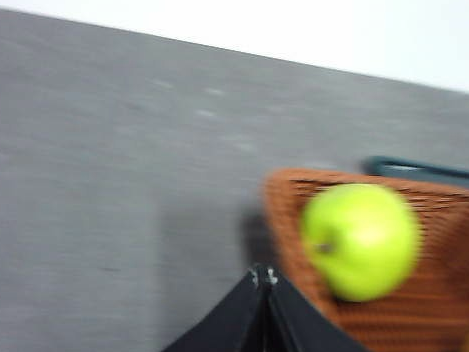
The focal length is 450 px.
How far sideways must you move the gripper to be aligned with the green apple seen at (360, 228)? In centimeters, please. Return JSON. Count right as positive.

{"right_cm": 5.4}

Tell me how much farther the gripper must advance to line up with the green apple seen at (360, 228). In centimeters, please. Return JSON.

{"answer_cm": 11.7}

